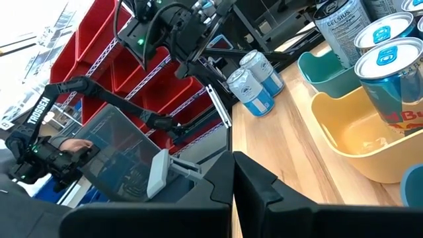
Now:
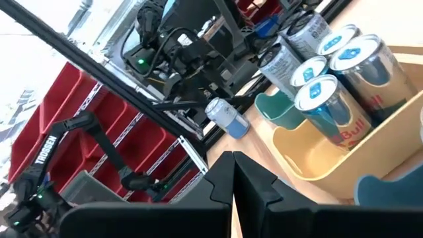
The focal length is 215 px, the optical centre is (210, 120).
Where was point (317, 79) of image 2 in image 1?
[394, 41]
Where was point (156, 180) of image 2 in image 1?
[179, 124]
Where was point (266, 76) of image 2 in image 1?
[321, 31]
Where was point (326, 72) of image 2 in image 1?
[408, 34]
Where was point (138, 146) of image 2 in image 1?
[164, 88]
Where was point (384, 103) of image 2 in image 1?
out of view
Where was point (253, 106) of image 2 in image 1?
[293, 65]
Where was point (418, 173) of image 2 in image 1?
out of view
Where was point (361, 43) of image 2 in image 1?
out of view
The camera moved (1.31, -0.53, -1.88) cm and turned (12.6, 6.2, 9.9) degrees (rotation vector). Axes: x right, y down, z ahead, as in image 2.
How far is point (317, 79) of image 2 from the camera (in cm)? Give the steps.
Same point in image 1: (394, 41)
Lens distortion: small
Without the rotation = (394, 41) rotated by (-12.6, -6.2, -9.9) degrees = (337, 71)
Disparity in x = 337 - 317 = 20 px
Pixels from centre = 337 - 210 = 127 px
Depth = (focal length × move right - pixels from centre × move ahead) / disparity = (215 × 1.31 - 127 × (-1.88)) / 20 = (281.65 - (-238.76)) / 20 = 520.41 / 20 = 26.0 cm
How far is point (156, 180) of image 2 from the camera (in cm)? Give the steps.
Same point in image 1: (179, 124)
Lens distortion: small
Without the rotation = (179, 124) rotated by (-12.6, -6.2, -9.9) degrees = (159, 180)
Disparity in x = 159 - 156 = 3 px, too small to triangulate
Depth by eye ≈ 79.8 cm
